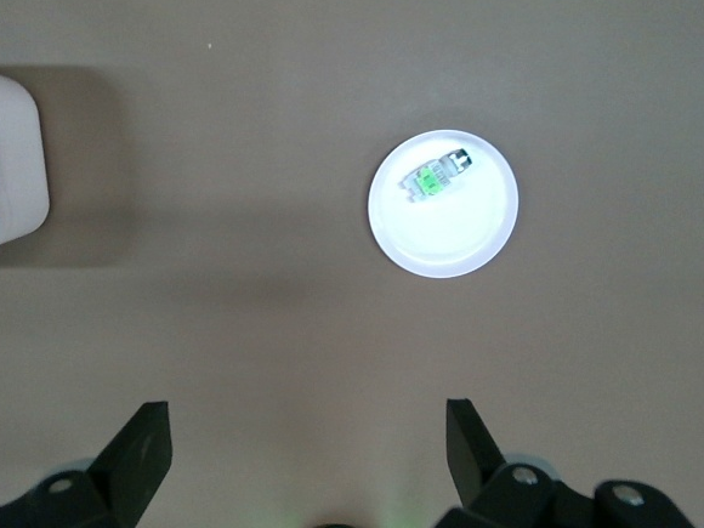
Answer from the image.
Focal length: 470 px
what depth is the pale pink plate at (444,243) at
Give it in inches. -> 23.7 inches
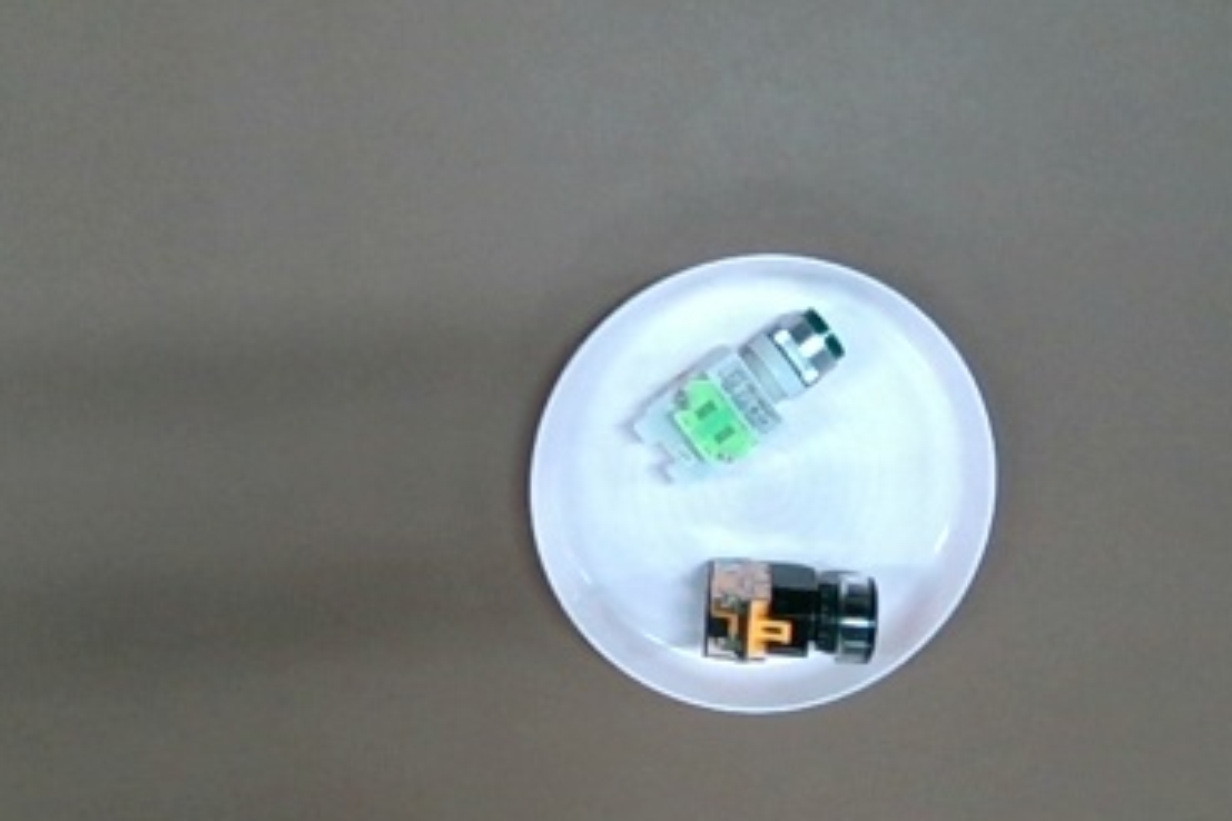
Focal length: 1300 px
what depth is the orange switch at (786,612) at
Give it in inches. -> 19.5 inches
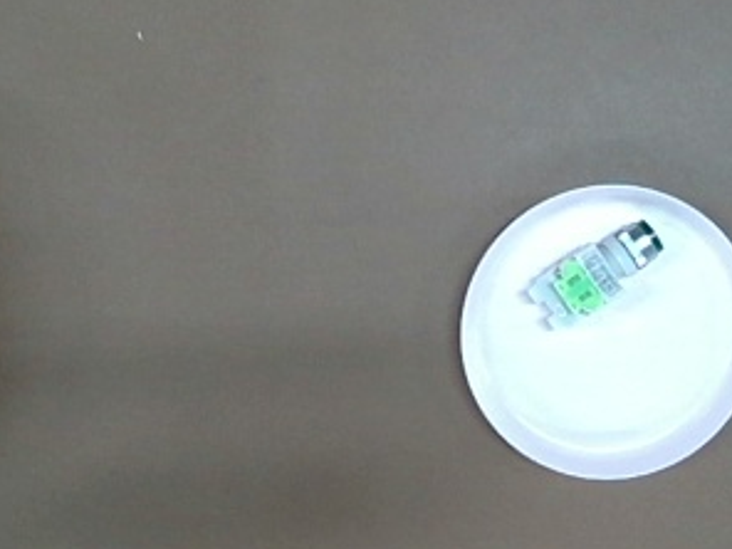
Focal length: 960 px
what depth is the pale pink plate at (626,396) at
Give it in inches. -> 24.1 inches
